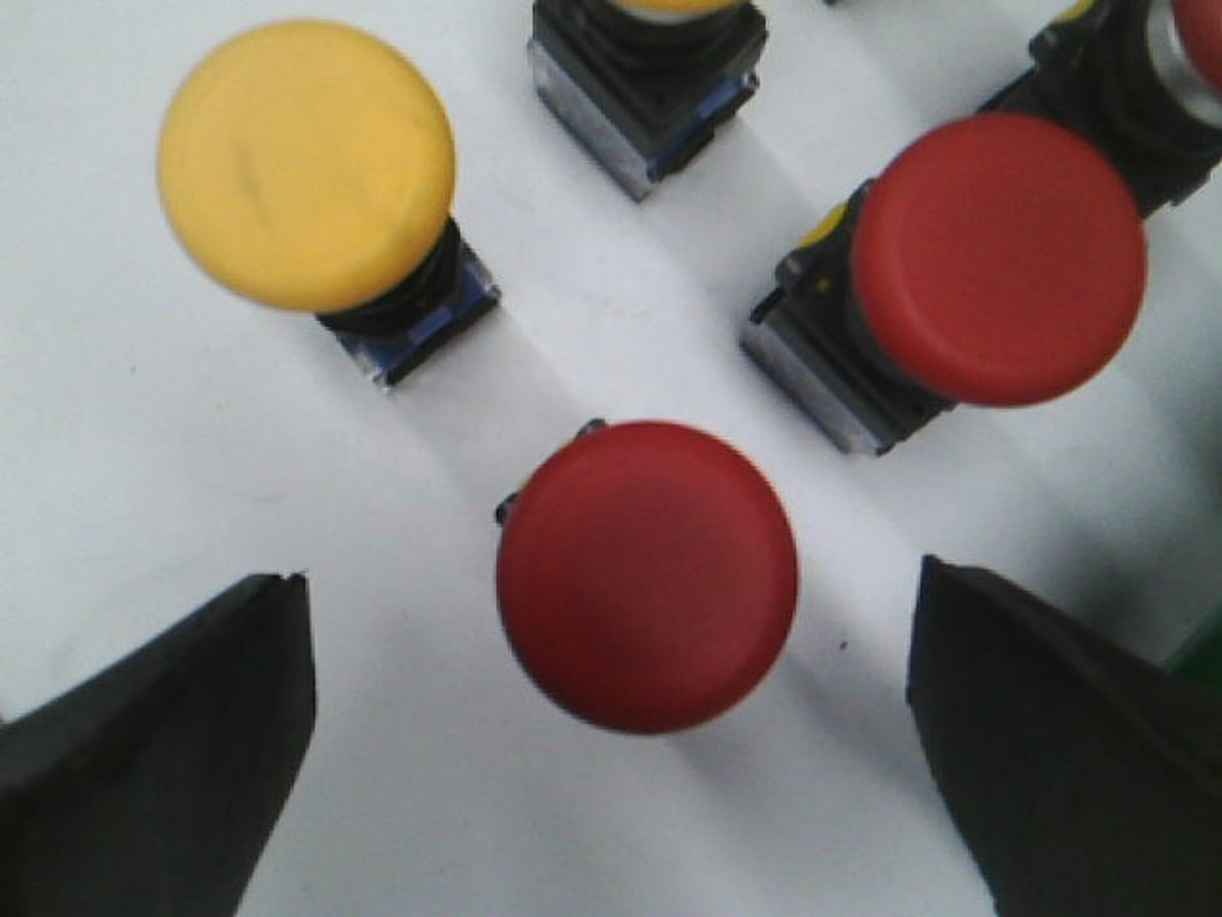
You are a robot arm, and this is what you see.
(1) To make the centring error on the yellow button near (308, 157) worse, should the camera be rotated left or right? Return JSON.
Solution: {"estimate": "right"}
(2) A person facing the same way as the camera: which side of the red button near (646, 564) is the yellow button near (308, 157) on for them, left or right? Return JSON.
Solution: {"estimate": "left"}
